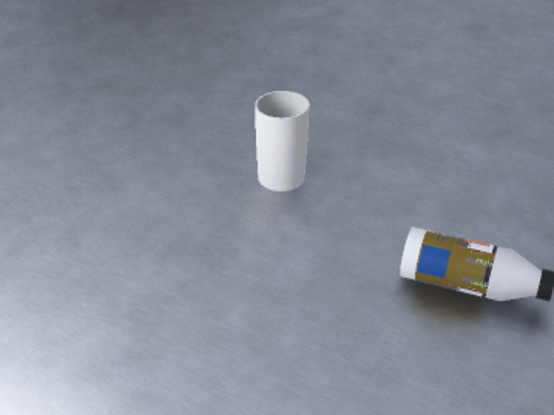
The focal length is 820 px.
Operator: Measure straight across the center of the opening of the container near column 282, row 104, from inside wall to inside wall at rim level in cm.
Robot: 5.8
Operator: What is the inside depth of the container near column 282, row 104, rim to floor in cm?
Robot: 9.8
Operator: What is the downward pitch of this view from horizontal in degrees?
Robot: 38
